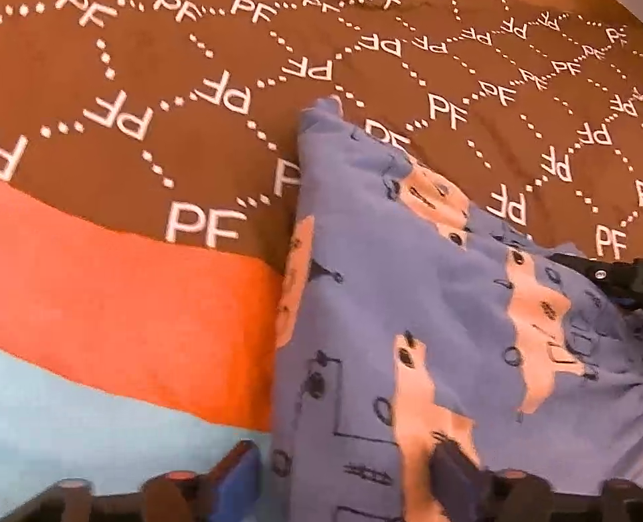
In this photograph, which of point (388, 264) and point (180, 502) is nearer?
point (180, 502)

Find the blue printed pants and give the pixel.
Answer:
(407, 339)

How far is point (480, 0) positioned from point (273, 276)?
41.6 centimetres

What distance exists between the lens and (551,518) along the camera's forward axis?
0.079 m

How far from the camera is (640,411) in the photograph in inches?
7.87

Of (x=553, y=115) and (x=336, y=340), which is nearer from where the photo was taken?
(x=336, y=340)

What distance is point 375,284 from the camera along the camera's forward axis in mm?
176

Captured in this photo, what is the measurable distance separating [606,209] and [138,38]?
1.135 ft

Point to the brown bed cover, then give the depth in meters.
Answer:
[85, 92], 0.207 meters

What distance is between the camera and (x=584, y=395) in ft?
0.629

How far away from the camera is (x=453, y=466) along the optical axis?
114mm

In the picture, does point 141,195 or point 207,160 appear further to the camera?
point 207,160

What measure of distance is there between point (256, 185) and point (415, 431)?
5.45 inches

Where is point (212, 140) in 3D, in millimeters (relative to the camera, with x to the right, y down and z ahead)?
(-54, -61, 241)

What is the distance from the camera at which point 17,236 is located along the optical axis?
0.509 ft

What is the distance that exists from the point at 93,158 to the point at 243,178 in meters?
0.072

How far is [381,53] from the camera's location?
1.096 ft

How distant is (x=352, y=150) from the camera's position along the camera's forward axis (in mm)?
222

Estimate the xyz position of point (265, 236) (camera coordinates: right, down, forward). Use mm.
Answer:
(-24, -11, 214)
